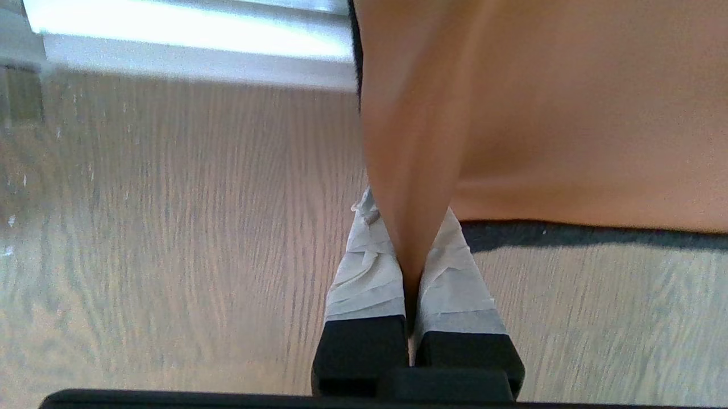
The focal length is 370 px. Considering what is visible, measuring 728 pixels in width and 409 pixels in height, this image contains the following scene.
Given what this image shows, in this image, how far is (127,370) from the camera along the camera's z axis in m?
0.305

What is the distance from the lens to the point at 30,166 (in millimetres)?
254

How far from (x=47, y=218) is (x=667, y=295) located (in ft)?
2.056

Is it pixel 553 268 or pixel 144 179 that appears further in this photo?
pixel 553 268

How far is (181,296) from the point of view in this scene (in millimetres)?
302

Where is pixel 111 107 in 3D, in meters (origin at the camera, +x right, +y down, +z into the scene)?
(-0.177, -0.071, 0.258)

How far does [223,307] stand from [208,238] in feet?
0.202

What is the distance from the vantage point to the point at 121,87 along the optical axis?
256 millimetres

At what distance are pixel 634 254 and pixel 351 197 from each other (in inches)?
13.16

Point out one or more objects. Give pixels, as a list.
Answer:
- leather (569, 113)

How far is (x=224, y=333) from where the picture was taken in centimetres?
31.8

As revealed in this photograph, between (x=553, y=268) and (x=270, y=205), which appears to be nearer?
(x=270, y=205)

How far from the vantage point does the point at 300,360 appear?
0.343 m

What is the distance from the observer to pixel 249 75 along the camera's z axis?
0.271m

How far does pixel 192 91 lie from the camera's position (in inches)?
10.54

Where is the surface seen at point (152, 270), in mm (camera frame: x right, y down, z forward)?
(-168, 49, 291)

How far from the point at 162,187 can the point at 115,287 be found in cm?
8.9

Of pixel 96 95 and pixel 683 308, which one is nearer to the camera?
pixel 96 95
